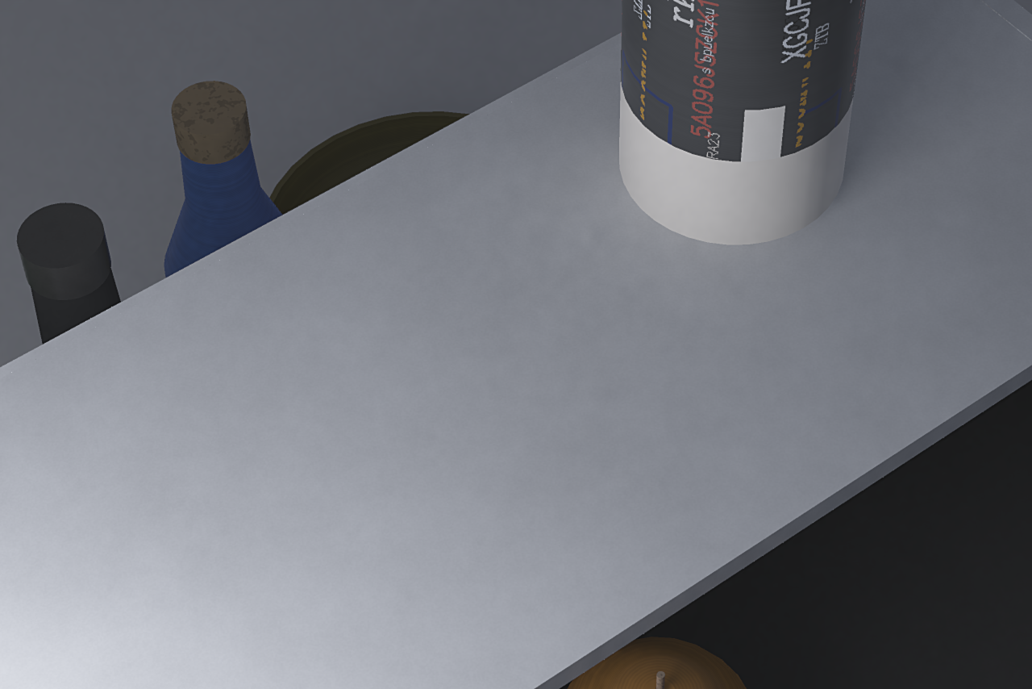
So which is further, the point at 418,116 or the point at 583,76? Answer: The point at 418,116.
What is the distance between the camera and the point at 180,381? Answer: 0.77 m.
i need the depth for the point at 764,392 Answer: 0.76 m.
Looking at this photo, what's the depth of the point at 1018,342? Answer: 0.77 m.
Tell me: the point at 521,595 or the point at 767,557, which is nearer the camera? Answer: The point at 521,595.
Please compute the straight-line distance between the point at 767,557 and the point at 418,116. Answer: 0.44 m.
